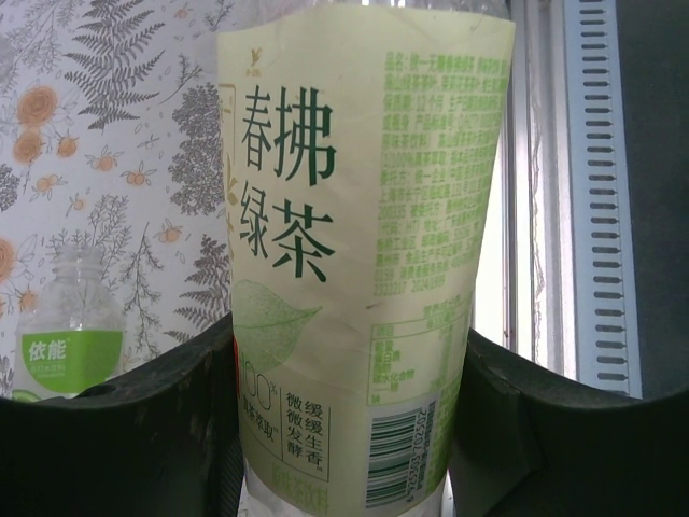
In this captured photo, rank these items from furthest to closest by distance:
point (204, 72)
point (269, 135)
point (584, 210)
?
1. point (204, 72)
2. point (584, 210)
3. point (269, 135)

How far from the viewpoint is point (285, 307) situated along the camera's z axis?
0.08 meters

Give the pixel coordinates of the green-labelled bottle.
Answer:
(70, 329)

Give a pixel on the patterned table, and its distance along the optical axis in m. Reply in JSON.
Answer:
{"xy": [118, 151], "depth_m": 0.367}

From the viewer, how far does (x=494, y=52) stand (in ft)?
0.21

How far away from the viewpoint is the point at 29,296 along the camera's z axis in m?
0.35

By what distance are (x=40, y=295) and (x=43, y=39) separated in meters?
0.25

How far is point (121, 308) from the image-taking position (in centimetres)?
33.7

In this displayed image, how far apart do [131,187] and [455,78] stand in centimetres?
35.8

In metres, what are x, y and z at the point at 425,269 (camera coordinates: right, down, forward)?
(0.014, 0.002, 0.071)

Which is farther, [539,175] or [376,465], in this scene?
[539,175]

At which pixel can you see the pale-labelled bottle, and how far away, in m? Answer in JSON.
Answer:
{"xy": [366, 248], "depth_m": 0.067}

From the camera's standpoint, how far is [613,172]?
0.31 m

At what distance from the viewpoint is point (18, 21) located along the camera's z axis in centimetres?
41.1

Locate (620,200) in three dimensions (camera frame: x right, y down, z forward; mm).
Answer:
(206, -43, 307)

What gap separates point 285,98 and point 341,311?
0.04 m

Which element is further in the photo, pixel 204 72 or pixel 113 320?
pixel 204 72

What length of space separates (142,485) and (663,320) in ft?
1.11

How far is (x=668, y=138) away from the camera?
0.31 meters

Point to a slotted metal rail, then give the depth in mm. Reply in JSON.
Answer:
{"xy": [603, 194], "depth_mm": 310}

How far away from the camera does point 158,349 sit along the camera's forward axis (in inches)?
12.88
